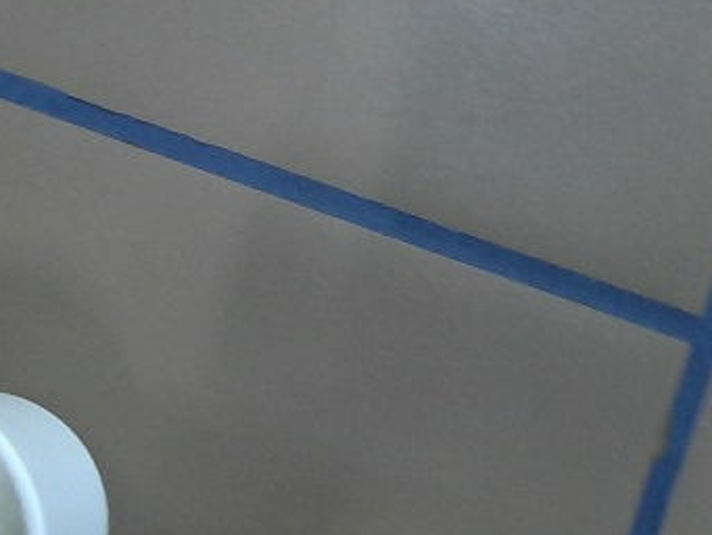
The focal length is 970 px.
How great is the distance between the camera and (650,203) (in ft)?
1.114

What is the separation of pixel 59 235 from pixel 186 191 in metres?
0.047

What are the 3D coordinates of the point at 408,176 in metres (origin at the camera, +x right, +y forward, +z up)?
(0.018, 0.341, 0.031)

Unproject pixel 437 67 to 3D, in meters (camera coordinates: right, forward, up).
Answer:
(0.028, 0.346, 0.070)

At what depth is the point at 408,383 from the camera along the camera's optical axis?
0.331m

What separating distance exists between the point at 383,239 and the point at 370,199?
15 millimetres

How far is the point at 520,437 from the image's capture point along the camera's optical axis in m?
0.328

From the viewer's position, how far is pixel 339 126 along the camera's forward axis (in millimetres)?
343

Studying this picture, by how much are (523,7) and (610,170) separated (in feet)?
0.214

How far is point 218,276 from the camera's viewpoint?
13.23 inches

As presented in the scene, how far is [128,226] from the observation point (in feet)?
1.110

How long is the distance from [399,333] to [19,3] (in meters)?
0.179

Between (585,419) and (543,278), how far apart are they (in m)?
0.050

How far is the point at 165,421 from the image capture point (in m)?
0.329

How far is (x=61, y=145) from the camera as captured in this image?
34.2 cm

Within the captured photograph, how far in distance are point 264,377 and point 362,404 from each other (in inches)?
1.39

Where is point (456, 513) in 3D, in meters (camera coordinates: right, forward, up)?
(0.034, 0.325, -0.084)

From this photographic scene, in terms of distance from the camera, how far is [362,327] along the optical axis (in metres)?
0.334
